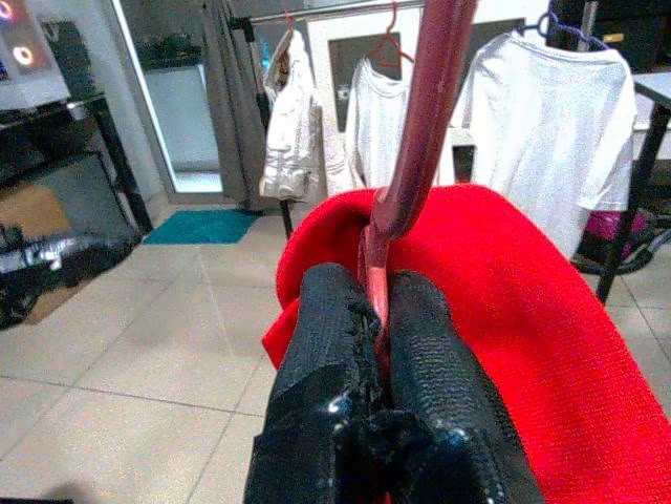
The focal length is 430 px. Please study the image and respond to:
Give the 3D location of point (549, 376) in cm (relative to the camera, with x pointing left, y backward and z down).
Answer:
(-5.0, -9.8, 3.0)

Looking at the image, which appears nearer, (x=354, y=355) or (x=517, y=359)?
(x=354, y=355)

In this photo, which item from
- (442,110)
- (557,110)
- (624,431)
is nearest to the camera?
(442,110)

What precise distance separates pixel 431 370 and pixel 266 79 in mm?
985

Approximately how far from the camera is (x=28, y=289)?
23.6cm

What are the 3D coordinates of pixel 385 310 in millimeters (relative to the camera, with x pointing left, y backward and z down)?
(-9, -77, 11)

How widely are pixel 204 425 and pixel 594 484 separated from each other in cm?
104.9

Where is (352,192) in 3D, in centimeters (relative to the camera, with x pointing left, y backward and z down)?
(-0.4, -10.1, -1.3)

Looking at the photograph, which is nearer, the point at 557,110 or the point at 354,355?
the point at 354,355

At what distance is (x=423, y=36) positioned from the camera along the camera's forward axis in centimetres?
5.4

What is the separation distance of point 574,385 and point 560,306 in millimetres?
18

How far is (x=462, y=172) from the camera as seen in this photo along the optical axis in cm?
103.1

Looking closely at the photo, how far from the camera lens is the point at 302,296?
8.0cm

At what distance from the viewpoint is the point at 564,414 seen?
95mm

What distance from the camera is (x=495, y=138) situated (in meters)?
0.900

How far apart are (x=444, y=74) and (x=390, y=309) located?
4.1 cm

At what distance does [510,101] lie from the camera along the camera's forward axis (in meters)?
0.848

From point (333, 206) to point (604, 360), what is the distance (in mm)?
70

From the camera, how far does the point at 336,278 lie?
3.19 inches

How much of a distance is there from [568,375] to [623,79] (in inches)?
31.67

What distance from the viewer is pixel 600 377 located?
0.092 m

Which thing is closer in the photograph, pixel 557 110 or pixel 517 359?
pixel 517 359

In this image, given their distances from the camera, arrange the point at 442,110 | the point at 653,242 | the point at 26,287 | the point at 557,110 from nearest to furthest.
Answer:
the point at 442,110, the point at 26,287, the point at 557,110, the point at 653,242
